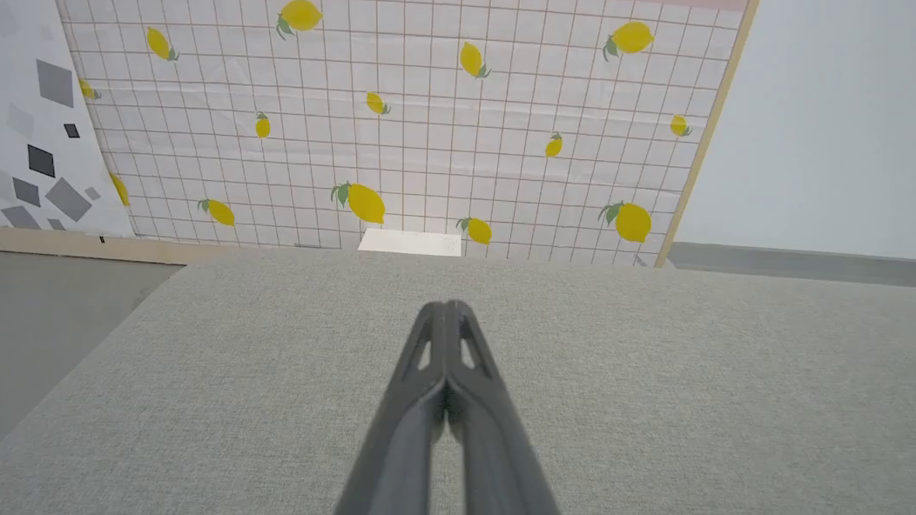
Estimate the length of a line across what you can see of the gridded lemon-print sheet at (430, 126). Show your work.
Physical size: about 122.5 cm
Edge pixels: (96, 126), (704, 126)
Size in pixels = 704 - 96 = 608 px
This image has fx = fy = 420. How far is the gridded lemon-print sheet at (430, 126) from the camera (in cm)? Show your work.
Distance from the camera = focal length * physical size / size in pixels = 420 * 122.5 / 608 = 84.6 cm
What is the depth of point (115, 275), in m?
1.030
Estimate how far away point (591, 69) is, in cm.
76.2
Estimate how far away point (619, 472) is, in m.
0.233
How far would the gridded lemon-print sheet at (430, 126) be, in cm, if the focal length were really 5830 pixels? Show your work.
Distance from the camera = focal length * physical size / size in pixels = 5830 * 122.5 / 608 = 1174.6 cm
